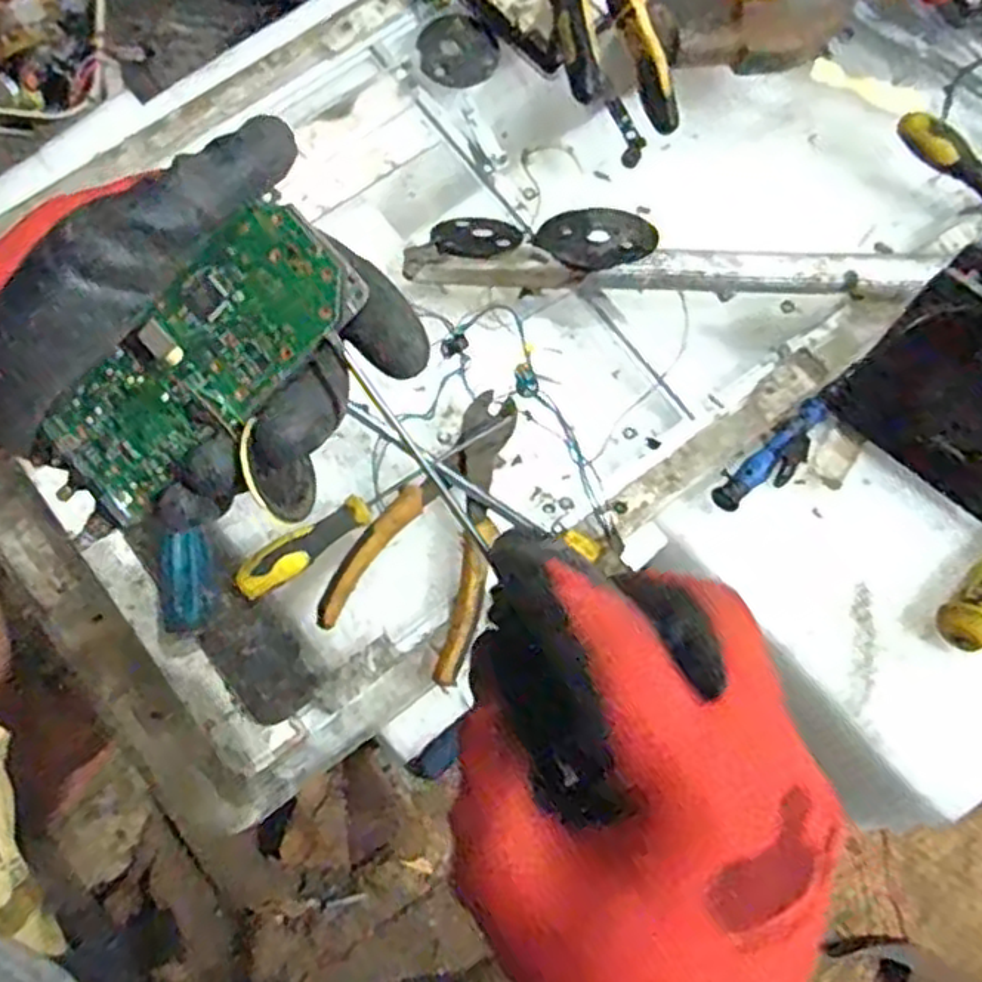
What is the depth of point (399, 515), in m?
0.494
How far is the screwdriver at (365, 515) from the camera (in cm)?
50.8
